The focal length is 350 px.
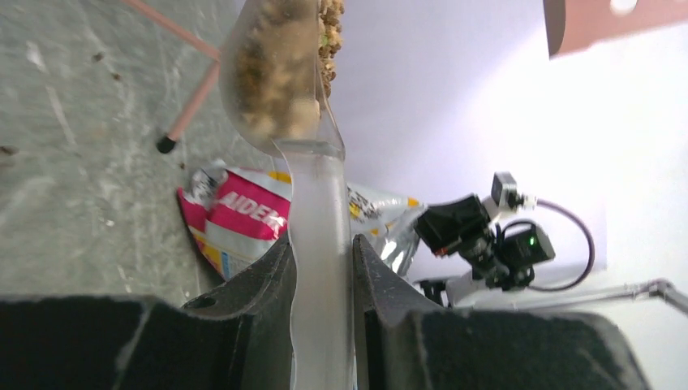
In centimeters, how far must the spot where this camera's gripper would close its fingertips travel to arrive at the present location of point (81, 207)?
29.6

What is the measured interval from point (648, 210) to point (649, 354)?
44.4cm

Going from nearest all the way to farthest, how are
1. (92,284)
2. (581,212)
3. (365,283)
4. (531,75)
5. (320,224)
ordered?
1. (365,283)
2. (320,224)
3. (92,284)
4. (531,75)
5. (581,212)

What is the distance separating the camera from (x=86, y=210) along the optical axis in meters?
0.328

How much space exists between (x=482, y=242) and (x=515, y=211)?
0.066 m

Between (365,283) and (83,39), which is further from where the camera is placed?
(83,39)

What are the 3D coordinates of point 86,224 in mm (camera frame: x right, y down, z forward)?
(-241, 26, 325)

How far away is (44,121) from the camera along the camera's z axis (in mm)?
305

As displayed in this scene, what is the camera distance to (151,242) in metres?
0.404

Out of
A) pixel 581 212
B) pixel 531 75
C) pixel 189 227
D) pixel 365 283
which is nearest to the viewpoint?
pixel 365 283

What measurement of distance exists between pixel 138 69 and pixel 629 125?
1.082 meters

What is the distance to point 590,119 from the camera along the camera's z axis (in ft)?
2.888

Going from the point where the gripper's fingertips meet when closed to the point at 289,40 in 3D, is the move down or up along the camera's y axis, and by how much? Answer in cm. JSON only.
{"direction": "up", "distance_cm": 8.1}

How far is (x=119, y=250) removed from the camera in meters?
0.356

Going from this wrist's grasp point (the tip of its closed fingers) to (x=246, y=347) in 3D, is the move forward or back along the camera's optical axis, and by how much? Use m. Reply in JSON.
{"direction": "back", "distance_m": 0.089}

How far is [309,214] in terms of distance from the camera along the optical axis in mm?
133

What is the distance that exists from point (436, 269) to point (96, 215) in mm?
837

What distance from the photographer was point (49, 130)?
30.8 cm

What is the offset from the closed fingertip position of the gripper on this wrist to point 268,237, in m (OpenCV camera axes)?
(-0.089, 0.034, 0.296)

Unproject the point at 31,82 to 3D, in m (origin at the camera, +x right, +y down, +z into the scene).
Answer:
(-0.271, -0.100, 0.301)

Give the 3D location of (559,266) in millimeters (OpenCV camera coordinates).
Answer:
(612, 194, 982)

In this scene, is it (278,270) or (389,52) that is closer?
(278,270)

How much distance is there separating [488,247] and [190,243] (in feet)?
1.442

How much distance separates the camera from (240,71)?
0.461 ft

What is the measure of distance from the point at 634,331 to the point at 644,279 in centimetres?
16.6

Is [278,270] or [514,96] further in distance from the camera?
[514,96]

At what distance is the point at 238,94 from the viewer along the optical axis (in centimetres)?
14.1
